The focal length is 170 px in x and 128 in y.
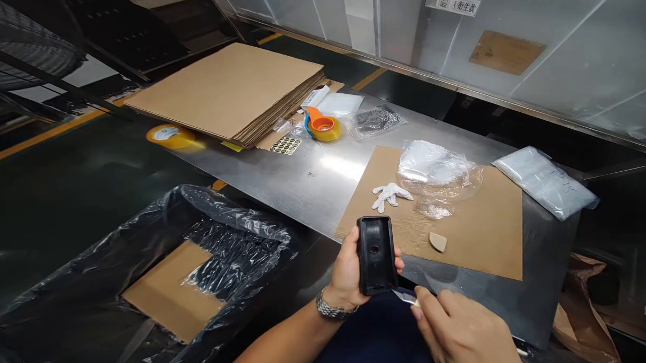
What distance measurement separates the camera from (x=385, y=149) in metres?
0.583

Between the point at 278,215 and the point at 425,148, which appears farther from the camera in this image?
the point at 278,215

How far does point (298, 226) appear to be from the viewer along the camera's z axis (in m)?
0.759

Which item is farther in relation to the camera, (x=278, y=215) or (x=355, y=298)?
(x=278, y=215)

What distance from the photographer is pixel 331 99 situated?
2.351ft

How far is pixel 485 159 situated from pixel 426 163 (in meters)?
0.234

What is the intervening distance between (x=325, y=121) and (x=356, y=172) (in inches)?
10.72

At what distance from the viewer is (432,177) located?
1.549 ft

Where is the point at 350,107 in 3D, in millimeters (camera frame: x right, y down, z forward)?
(108, -392, 679)

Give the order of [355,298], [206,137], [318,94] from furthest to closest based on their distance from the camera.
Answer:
1. [206,137]
2. [318,94]
3. [355,298]

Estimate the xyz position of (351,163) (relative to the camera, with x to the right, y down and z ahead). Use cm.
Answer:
(9.9, -8.4, 59.6)

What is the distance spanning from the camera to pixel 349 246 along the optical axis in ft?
0.715

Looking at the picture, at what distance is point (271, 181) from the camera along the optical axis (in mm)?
660

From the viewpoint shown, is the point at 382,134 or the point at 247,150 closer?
the point at 382,134

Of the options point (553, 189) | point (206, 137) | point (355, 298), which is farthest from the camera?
point (206, 137)

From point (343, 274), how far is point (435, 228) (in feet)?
1.217

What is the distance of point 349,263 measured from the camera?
0.209 m

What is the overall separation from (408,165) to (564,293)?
975mm

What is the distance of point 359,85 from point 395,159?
1826mm

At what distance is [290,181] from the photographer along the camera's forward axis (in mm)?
637

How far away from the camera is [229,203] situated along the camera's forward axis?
767 millimetres

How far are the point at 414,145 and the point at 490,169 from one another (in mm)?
295

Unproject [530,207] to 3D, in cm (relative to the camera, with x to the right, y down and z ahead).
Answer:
(65.6, 11.3, 35.9)
